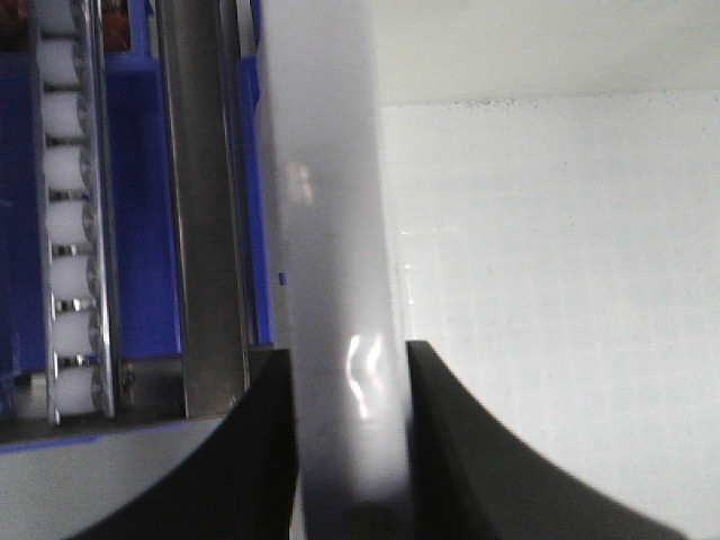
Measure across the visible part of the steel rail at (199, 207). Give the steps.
Physical size ~ 3.3 cm
Endpoints: (175, 209), (233, 205)
Size in pixels = sqrt((233 - 175)**2 + (209 - 205)**2) = 58 px
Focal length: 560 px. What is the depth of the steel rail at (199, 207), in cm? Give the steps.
Depth = focal length * physical size / size in pixels = 560 * 3.3 / 58 = 31.9 cm
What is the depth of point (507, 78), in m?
0.293
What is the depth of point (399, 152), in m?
0.330
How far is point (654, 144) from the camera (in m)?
0.327
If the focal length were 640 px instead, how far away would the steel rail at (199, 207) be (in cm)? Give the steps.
Depth = focal length * physical size / size in pixels = 640 * 3.3 / 58 = 36.4 cm
